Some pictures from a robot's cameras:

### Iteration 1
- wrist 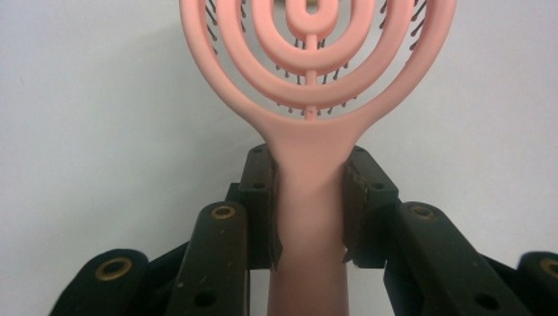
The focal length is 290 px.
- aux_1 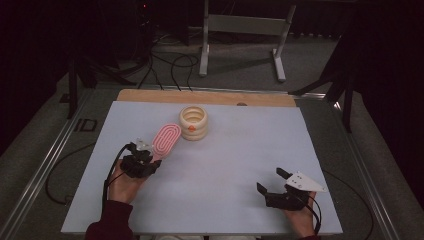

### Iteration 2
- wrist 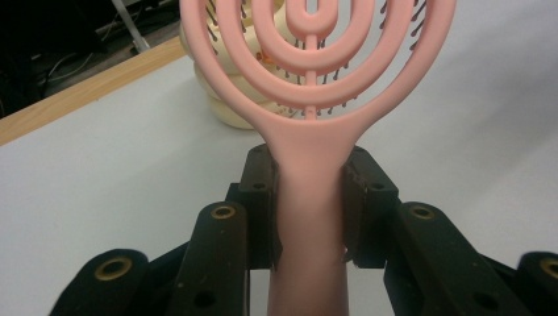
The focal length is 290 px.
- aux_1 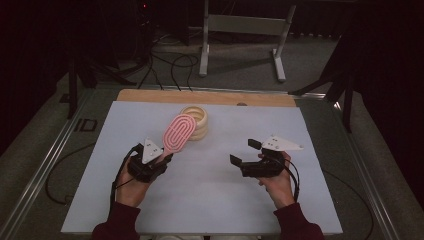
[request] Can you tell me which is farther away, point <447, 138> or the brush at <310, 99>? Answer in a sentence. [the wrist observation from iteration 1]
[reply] Between point <447, 138> and the brush at <310, 99>, the one lying at greater depth is point <447, 138>.
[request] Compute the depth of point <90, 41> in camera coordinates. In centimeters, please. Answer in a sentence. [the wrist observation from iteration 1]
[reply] The image puts point <90, 41> at a depth of 19.6 centimetres.
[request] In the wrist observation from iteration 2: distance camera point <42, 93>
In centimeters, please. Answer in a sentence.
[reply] Measured from the camera, point <42, 93> is 146.6 centimetres away.
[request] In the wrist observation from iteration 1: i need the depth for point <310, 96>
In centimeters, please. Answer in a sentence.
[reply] The camera sees point <310, 96> at a depth of 7.5 centimetres.
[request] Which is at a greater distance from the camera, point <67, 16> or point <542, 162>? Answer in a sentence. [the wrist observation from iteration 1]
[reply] Ranking point <67, 16> and point <542, 162> by depth, the farther comes out as point <67, 16>.
